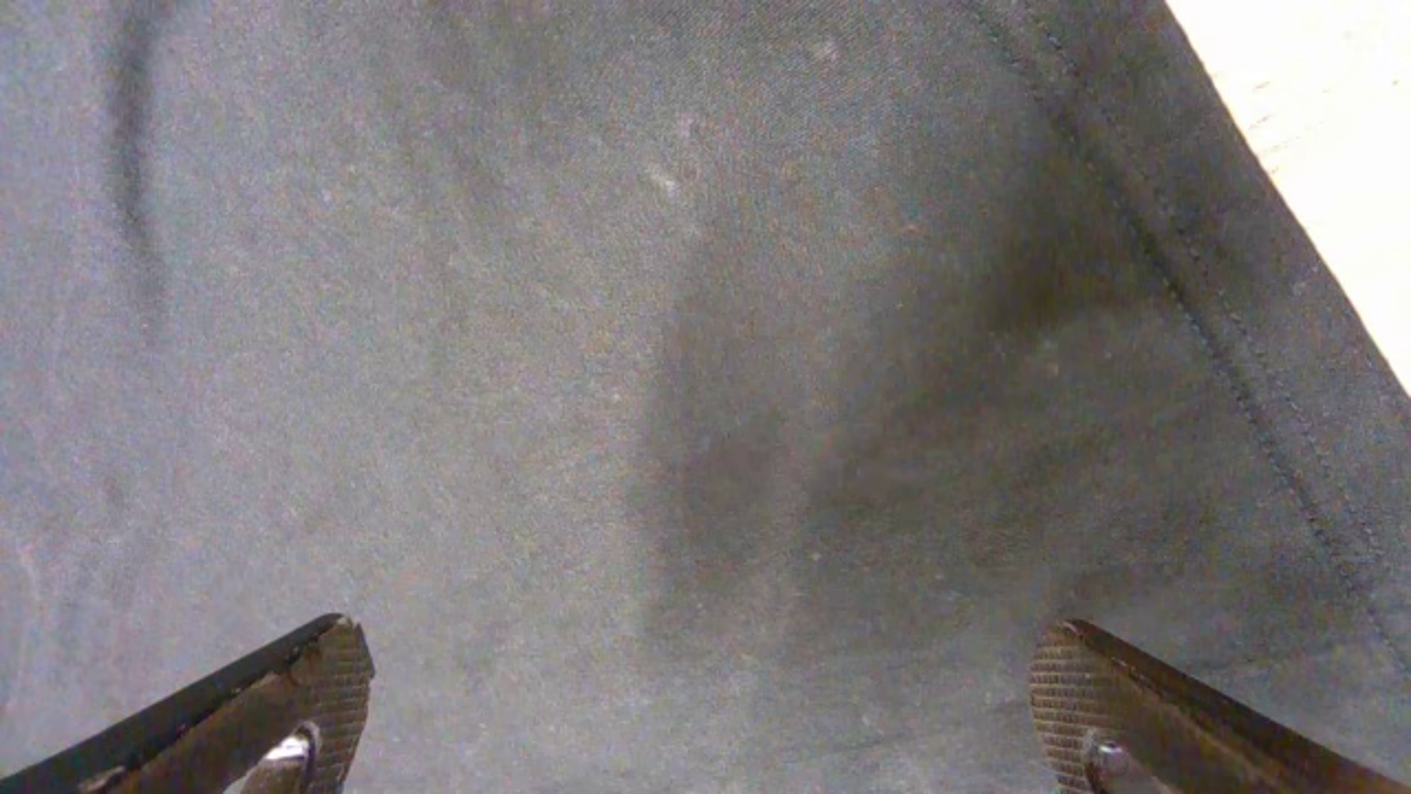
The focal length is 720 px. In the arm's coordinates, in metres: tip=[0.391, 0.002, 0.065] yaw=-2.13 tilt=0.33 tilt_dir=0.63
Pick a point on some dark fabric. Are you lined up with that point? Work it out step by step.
Dark fabric: pixel (713, 351)
Spot straight below the gripper: (798, 454)
Error right in the picture ~ -0.020 m
Error up in the picture ~ 0.021 m
Picture right, in the arm's axes = (cos(yaw), sin(yaw)) = (cos(-2.13), sin(-2.13)) = (-0.531, -0.848)
Picture up, in the arm's axes = (-sin(yaw), cos(yaw)) = (0.848, -0.531)
Move = error right * picture right + error up * picture up = -0.020 * (-0.531, -0.848) + 0.021 * (0.848, -0.531) = (0.028, 0.006) m
New position = tip + move = (0.391, 0.002) + (0.028, 0.006) = (0.419, 0.008) m
Distance to move = sqrt(0.028**2 + 0.006**2) = 0.029 m
Lined up (within 0.02 m)? 0.029 >= 0.02, so no
